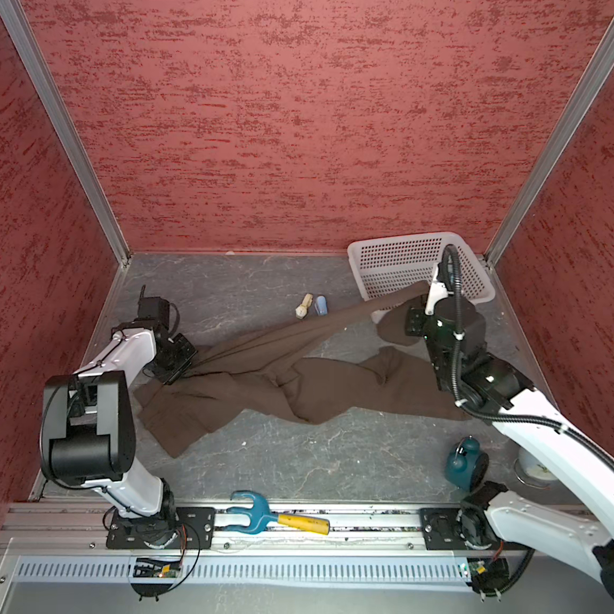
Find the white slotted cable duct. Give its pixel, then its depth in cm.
(328, 571), 71.5 cm
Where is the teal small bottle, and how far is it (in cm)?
(460, 466), 76.2 cm
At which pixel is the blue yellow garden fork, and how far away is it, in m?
(259, 509), 0.769 m
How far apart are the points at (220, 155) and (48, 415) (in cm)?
74.0
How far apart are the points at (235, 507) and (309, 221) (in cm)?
77.4
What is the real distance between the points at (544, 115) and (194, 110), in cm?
83.7
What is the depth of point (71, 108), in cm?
91.2
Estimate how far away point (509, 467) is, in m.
0.834
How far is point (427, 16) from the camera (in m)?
0.760
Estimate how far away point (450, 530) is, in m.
0.749
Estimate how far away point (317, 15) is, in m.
0.759
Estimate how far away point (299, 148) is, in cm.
98.3
